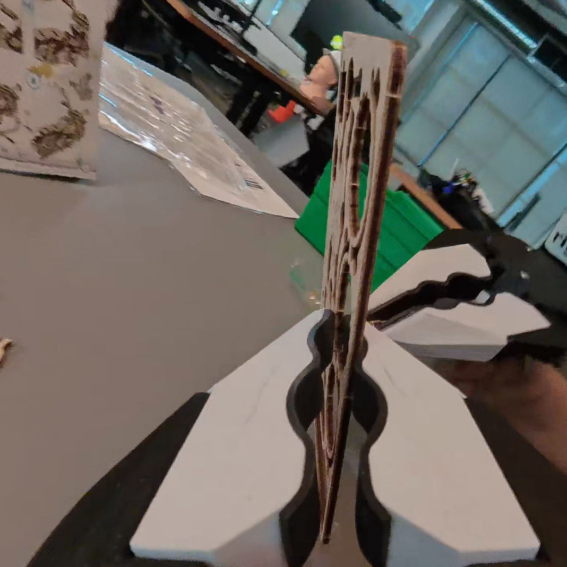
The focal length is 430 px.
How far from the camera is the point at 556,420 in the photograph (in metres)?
0.29

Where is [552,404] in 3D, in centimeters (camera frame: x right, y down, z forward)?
(20.6, 9.3, 29.0)

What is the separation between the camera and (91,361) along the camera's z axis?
0.20 meters

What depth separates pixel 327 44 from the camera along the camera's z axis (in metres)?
5.45

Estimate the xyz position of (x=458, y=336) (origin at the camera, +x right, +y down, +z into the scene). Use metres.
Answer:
(0.074, 0.023, 0.169)

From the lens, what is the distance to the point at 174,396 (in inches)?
8.40

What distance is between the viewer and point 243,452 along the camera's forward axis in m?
0.08

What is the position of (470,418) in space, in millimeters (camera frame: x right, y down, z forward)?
(38, 28, 80)

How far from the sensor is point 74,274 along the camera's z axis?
0.808 ft

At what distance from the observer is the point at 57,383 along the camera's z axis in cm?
18.5

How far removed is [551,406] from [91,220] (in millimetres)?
345

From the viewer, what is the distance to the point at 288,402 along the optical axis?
0.09 m

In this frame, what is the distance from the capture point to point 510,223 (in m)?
3.36
